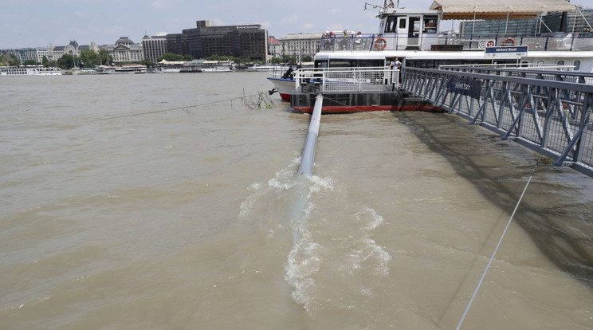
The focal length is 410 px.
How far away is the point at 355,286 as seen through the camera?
14.1 ft

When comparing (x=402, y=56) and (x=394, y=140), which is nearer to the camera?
(x=394, y=140)

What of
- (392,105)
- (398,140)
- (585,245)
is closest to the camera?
(585,245)

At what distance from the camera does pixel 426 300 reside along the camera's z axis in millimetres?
4035

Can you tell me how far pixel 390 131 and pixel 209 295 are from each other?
1069 centimetres

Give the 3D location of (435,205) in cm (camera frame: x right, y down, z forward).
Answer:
(229, 66, 668)

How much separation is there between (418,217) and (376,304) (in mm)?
2490

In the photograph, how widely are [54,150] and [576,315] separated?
13.6m

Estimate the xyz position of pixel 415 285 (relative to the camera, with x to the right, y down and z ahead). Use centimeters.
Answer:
(126, 128, 429)

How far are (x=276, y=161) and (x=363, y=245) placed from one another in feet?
17.0

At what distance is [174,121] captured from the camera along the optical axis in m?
18.2

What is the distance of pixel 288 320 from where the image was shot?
12.4ft

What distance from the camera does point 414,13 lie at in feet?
67.1

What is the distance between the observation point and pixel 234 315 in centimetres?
391

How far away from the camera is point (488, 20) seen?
80.4 feet

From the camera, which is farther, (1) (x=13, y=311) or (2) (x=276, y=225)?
(2) (x=276, y=225)

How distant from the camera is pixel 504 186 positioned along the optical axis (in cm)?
773

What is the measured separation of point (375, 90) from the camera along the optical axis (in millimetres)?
18281

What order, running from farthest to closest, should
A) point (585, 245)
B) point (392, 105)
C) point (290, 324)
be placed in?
point (392, 105) > point (585, 245) > point (290, 324)

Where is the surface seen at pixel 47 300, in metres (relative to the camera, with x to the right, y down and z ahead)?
(-2.64, 1.43, 4.30)

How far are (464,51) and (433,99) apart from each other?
25.9ft

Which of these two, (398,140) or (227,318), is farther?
(398,140)

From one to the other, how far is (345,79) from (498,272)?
47.7ft
